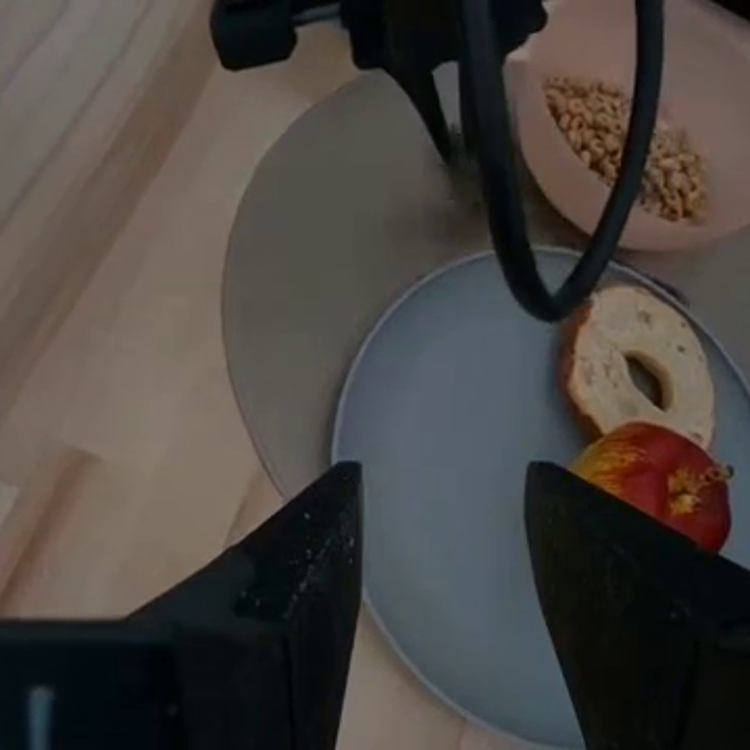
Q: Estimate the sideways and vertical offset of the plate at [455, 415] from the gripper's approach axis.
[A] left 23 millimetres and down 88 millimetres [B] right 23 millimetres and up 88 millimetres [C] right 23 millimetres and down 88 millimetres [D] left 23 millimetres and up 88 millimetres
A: [C]
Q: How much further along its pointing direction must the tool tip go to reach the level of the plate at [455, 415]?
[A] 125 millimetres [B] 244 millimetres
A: [B]
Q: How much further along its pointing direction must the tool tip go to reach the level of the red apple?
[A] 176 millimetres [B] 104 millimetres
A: [A]
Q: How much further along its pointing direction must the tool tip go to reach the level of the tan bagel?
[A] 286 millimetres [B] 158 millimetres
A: [A]
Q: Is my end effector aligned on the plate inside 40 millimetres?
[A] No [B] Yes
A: [A]
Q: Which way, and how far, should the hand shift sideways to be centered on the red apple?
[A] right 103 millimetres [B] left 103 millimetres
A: [A]
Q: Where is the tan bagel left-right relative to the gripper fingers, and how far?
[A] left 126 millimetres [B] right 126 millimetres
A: [B]
